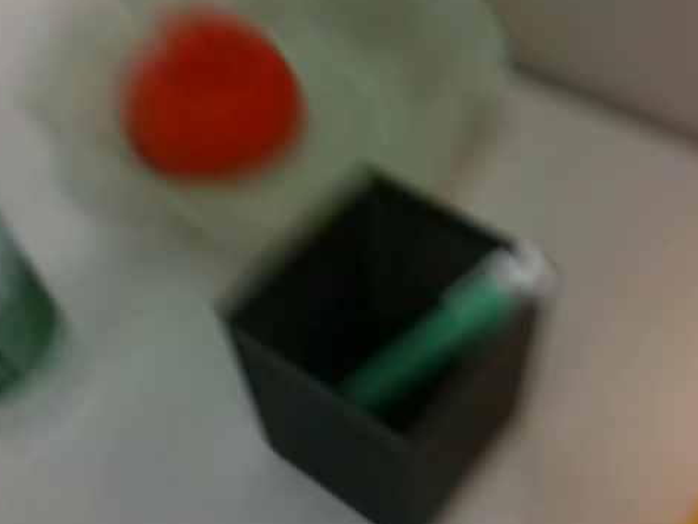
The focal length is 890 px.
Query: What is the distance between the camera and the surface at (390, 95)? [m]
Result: Around 0.452 m
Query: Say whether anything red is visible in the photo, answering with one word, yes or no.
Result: Yes
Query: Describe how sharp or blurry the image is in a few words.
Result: Blurry and out of focus
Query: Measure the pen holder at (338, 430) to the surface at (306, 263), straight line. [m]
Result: Around 0.054 m
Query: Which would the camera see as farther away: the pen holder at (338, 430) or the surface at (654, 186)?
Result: The surface at (654, 186)
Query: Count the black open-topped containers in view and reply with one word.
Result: One
